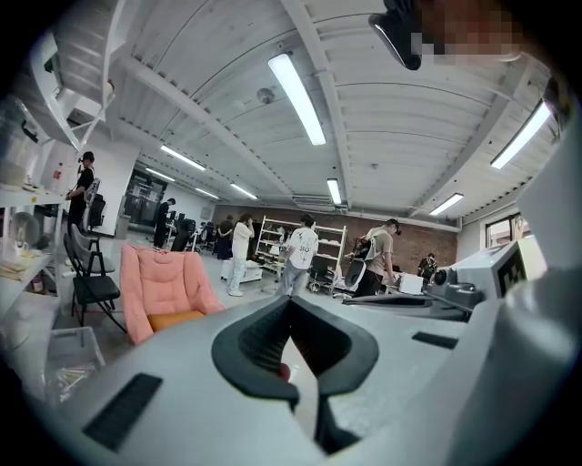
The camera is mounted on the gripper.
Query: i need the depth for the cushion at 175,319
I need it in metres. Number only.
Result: 0.601
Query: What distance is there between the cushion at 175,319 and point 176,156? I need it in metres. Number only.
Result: 3.462
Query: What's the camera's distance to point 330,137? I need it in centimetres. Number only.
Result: 191.7
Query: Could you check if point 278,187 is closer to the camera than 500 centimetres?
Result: yes
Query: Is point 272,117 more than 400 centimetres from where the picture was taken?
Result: no
